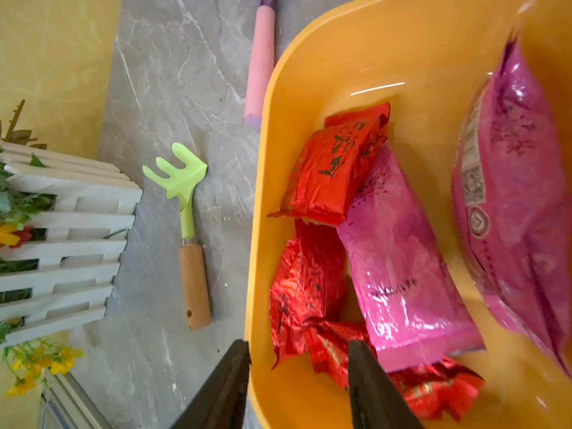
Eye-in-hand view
Operator: Would an arrow drawn from the gripper pointing toward the pink sachet located at (421, 326) aim to the left or right?
Robot: right
Operator: If you widened the canvas to add room next to the red sachet located at (335, 161) on the side away from the pink sachet located at (421, 326), which edge would you extend, left or right?
Robot: left
Operator: Cropping slivers off the image's upper edge, which object is lost sooner, the pink sachet located at (421, 326) or the red sachet located at (335, 161)?
Robot: the red sachet
Operator: If you crop this photo from the top edge downward, is the pink sachet located at (421, 326) the last of the two to be cut away, compared with the red sachet located at (335, 161)?
Robot: yes
